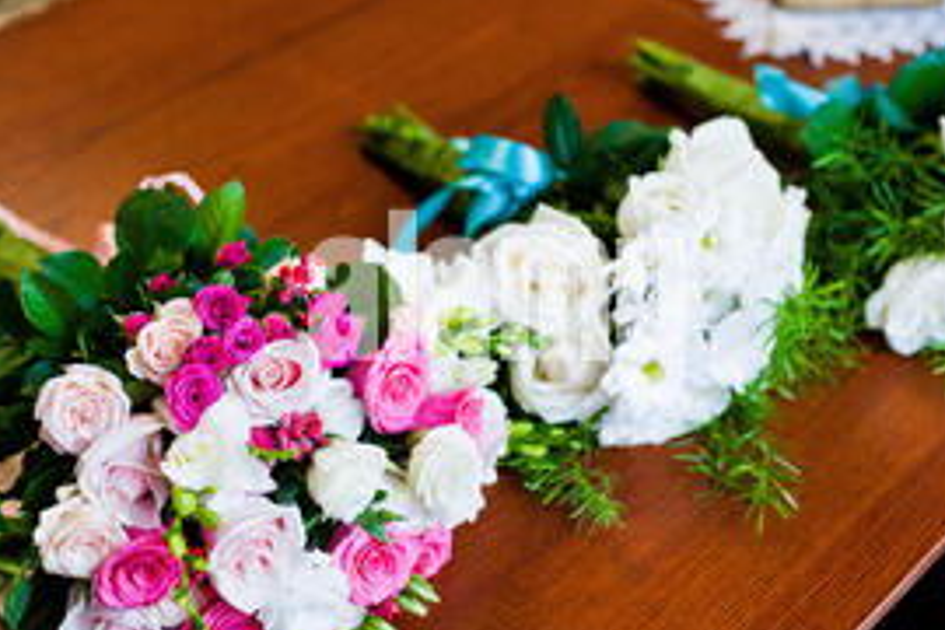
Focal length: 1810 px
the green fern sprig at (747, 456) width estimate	0.041 m.
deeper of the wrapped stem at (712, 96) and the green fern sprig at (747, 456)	The wrapped stem.
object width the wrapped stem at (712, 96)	0.029 m.
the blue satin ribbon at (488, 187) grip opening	0.047 m.
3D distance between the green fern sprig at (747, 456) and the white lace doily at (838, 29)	0.395 m.
